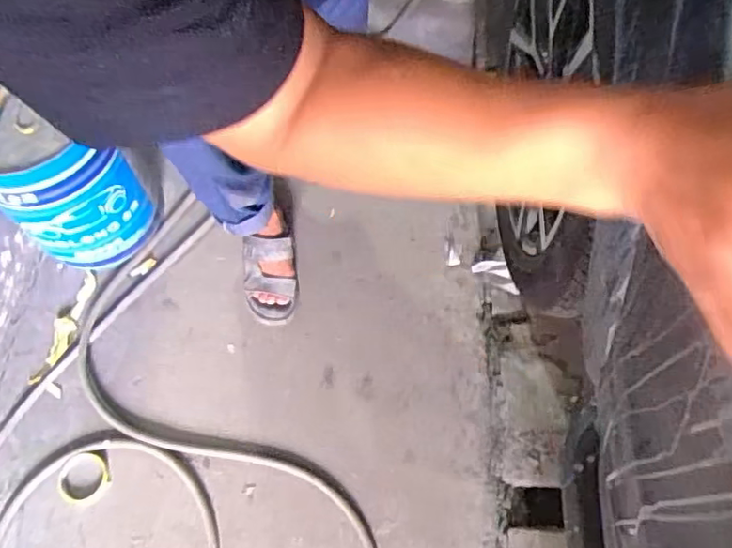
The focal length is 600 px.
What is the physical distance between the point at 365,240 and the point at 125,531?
0.695 meters

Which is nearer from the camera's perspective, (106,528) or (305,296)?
(106,528)

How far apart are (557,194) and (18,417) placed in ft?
3.790

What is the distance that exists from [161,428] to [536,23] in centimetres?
96.3

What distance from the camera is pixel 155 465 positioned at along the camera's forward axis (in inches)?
42.11

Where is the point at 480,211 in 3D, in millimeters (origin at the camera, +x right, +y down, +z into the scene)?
(237, -129, 1247)

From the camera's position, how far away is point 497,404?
1.084 m

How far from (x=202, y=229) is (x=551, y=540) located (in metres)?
0.882

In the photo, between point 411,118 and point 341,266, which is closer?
point 411,118

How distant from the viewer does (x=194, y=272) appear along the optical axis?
1.212 metres

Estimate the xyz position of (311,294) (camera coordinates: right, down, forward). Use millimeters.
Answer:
(-110, 41, 1199)

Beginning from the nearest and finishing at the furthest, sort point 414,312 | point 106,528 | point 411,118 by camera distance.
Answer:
point 411,118 < point 106,528 < point 414,312

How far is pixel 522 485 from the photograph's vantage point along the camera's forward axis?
3.428 feet

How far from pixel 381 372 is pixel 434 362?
104 mm

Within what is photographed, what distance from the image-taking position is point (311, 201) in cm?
127.6

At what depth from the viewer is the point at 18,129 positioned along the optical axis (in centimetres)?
96.9

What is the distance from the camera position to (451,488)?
1033mm

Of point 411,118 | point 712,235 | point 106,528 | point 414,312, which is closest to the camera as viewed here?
point 712,235

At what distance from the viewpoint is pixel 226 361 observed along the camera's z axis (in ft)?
3.767

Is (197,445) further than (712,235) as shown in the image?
Yes

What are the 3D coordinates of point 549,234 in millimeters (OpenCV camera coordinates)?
(261, -57, 862)

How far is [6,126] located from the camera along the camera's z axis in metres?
0.977

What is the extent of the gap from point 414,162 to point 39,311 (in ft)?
3.863
